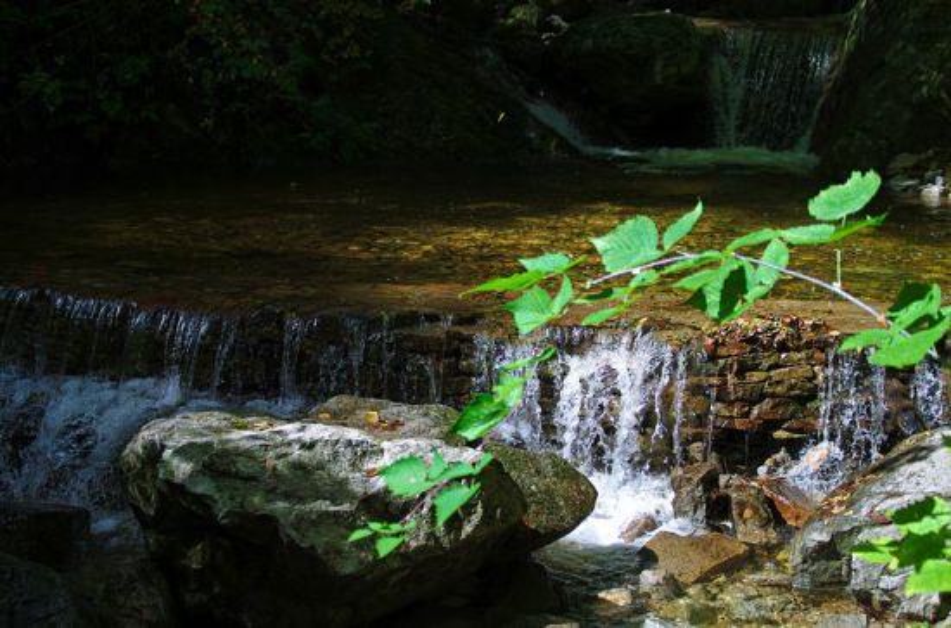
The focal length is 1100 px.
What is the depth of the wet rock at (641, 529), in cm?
510.2
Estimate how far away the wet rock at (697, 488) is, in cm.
516.8
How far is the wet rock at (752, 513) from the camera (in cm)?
498.8
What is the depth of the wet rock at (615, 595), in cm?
444.1
